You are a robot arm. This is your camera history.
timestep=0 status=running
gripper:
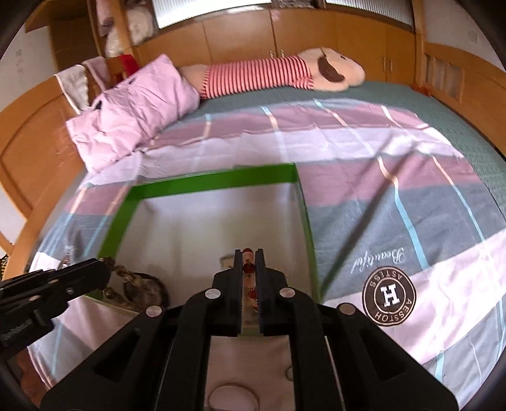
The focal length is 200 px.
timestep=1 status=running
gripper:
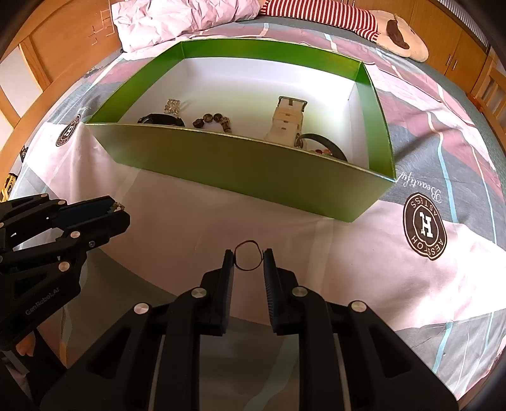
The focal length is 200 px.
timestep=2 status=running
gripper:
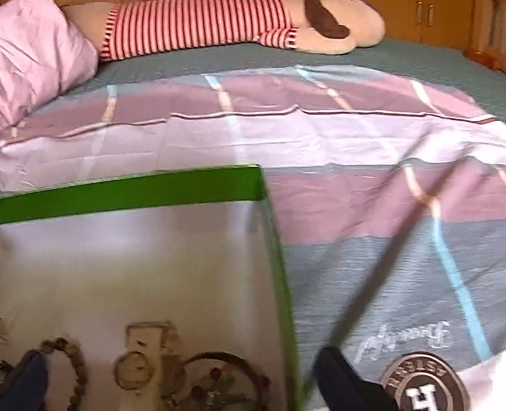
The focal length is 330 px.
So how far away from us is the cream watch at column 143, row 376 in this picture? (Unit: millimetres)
About 148 mm
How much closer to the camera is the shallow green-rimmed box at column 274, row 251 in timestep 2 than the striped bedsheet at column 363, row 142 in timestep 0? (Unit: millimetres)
192 mm
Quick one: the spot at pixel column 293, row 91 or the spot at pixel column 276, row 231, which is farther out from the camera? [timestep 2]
The spot at pixel column 293, row 91
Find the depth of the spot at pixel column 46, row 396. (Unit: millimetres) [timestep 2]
About 177 mm
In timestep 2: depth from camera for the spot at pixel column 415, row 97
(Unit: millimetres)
About 598 mm
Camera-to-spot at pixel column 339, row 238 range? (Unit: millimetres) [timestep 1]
About 155 mm
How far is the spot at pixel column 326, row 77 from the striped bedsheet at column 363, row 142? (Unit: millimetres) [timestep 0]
About 512 mm
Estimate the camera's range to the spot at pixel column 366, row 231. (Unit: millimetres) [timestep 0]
About 236 mm
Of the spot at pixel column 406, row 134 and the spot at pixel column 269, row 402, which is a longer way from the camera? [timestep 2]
The spot at pixel column 406, row 134
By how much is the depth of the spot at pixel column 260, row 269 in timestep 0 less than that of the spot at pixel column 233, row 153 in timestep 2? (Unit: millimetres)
319 mm
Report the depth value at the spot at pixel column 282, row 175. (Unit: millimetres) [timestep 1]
About 130 mm
